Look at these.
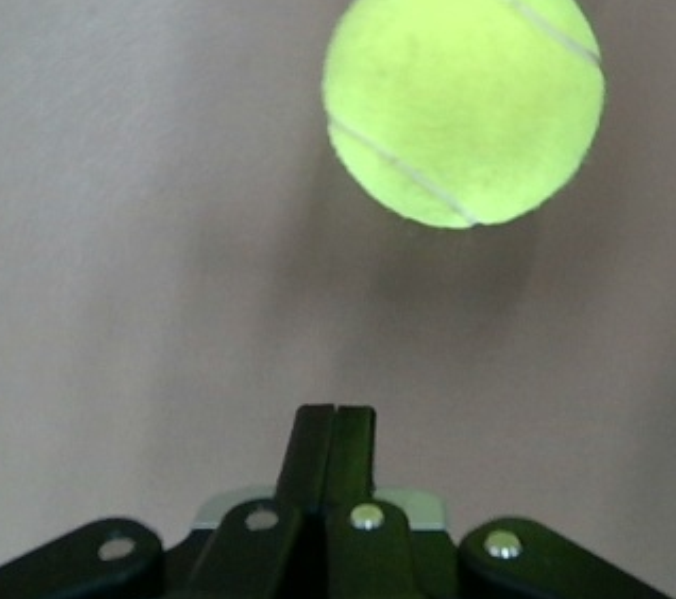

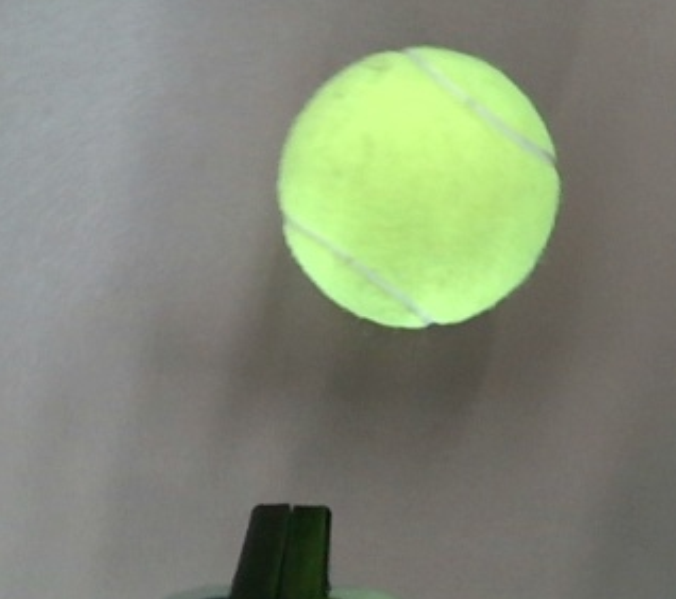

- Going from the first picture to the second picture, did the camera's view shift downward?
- No.
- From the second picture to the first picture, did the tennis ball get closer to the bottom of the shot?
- No.
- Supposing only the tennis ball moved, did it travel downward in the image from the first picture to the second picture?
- Yes.
